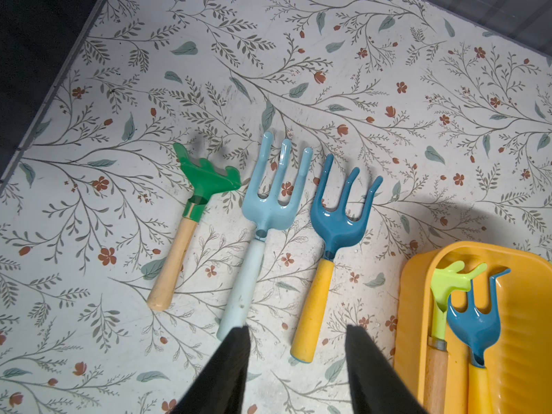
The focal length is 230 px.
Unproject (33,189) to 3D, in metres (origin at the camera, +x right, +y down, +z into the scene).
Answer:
(-0.257, -0.018, 0.269)

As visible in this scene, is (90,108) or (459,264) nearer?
(459,264)

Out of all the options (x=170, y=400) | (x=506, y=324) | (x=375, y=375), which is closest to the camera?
(x=375, y=375)

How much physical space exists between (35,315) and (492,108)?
1.979 feet

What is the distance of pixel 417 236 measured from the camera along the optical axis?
0.281 meters

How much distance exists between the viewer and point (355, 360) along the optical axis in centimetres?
8.0

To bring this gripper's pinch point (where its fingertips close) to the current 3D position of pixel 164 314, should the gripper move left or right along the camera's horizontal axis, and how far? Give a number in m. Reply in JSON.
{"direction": "left", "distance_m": 0.125}

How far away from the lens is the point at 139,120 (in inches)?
11.26

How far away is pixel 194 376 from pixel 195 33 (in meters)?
0.379

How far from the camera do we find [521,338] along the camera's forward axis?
0.829 feet

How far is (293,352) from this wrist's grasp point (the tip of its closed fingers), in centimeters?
17.5

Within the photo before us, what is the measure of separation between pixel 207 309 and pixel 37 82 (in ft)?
1.135

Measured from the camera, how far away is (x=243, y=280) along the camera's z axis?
0.812 feet

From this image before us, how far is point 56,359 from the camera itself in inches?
9.76

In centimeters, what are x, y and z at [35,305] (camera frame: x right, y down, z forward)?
(-24.1, 9.2, 25.4)

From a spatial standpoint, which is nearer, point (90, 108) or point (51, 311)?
point (51, 311)

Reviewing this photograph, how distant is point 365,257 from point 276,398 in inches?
6.87

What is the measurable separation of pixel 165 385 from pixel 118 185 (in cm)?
20.6

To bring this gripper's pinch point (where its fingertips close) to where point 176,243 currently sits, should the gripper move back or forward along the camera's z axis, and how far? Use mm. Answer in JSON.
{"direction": "forward", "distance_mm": 155}

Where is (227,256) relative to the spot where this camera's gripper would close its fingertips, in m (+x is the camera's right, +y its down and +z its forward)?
(-0.062, 0.002, 0.174)

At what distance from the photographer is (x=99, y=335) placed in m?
0.252

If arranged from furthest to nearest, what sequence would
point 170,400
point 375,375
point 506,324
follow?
point 506,324 → point 170,400 → point 375,375

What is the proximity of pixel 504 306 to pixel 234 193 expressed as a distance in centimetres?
36.3

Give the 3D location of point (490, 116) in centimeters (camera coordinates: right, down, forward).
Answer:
(30.9, -12.2, 30.9)

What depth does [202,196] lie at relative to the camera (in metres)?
0.271

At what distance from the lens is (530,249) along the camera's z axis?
0.285 m

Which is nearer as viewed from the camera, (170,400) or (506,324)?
(170,400)
